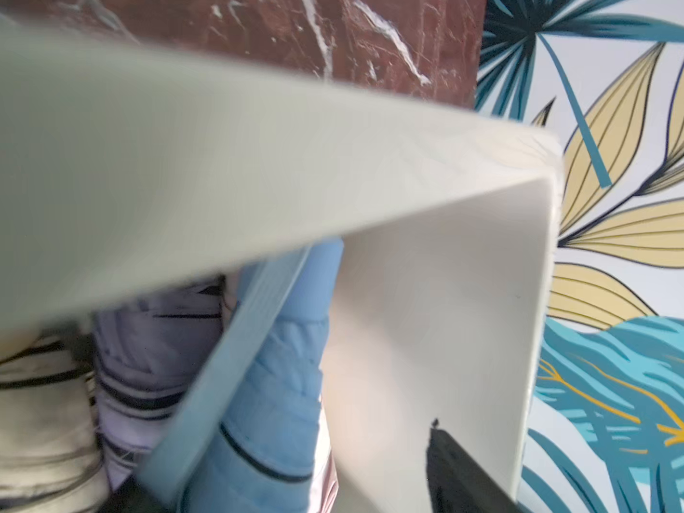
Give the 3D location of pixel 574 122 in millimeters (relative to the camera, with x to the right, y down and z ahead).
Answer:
(270, -148, 419)

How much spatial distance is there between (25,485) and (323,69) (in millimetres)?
243

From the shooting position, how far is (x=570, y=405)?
443mm

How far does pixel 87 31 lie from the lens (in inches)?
4.69

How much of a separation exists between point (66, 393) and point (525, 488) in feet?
1.909

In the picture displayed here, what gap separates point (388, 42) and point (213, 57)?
0.170m

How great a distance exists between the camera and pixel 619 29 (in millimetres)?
390

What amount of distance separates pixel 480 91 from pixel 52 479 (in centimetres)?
55.6

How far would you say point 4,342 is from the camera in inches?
3.29

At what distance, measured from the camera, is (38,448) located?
0.294 feet

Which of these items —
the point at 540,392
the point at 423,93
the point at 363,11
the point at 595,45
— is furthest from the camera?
the point at 540,392

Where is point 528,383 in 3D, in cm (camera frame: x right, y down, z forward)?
(6.8, 4.4, 12.8)

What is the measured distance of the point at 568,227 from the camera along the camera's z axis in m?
0.430

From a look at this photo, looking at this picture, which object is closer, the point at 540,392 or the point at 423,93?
the point at 423,93

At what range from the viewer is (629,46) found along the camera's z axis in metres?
0.386

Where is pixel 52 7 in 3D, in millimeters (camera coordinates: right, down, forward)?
(-108, -87, 110)

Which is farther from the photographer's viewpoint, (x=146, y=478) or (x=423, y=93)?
(x=423, y=93)

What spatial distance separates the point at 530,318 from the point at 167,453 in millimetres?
119

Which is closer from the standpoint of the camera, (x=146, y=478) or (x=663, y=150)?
(x=146, y=478)

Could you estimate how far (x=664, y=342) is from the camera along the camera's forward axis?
15.20 inches

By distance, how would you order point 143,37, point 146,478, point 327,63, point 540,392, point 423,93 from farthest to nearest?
1. point 540,392
2. point 423,93
3. point 327,63
4. point 143,37
5. point 146,478

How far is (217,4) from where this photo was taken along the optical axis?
159 millimetres

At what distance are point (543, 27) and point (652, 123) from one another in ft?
0.534
